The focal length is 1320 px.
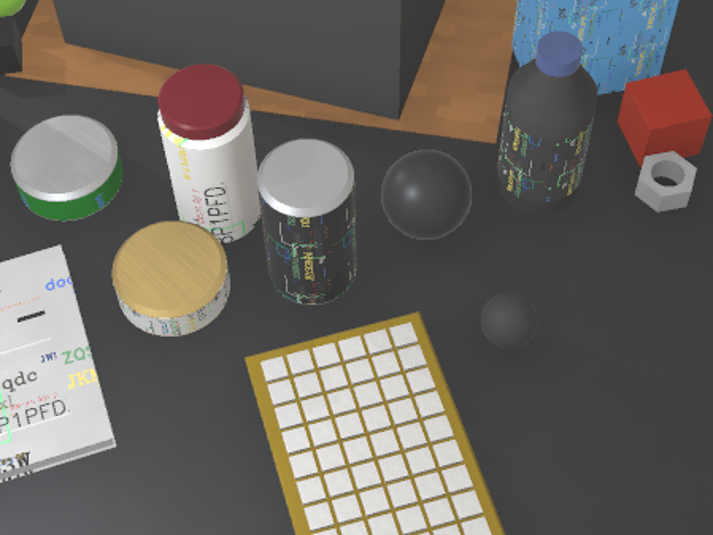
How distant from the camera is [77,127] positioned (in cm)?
103.0

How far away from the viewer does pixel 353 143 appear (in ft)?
3.480

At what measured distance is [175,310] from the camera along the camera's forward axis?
93.9 centimetres

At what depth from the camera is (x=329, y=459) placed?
35.25 inches

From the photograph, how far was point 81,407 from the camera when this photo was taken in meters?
0.921

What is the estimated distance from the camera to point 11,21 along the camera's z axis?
3.586 ft

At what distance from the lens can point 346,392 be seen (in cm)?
92.2

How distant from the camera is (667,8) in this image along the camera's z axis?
1009 millimetres

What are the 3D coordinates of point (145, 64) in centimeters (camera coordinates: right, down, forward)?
(-17.9, -17.2, 110.9)

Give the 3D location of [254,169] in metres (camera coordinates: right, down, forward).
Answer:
(-0.075, -0.072, 0.968)

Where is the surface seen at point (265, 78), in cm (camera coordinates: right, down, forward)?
(-7.4, -15.5, 107.9)

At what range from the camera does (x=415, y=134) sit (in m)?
1.065
